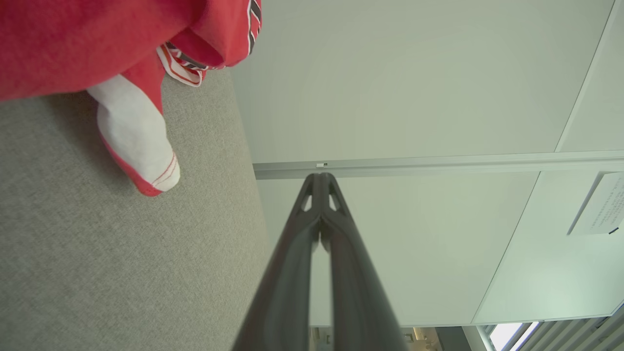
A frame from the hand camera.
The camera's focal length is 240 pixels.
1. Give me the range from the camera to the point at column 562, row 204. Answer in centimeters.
about 77.1 cm
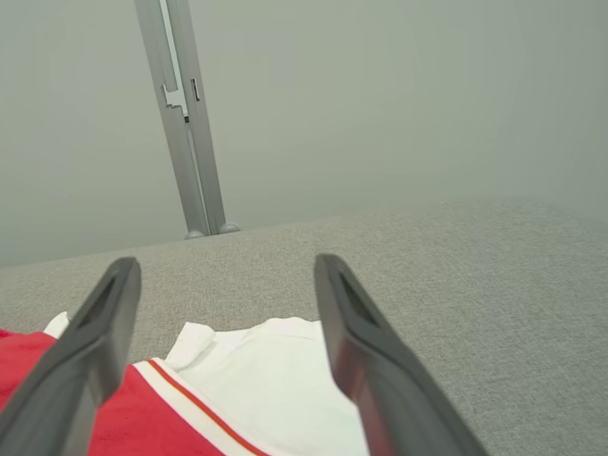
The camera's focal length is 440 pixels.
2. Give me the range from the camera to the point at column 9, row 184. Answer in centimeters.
about 68.4 cm
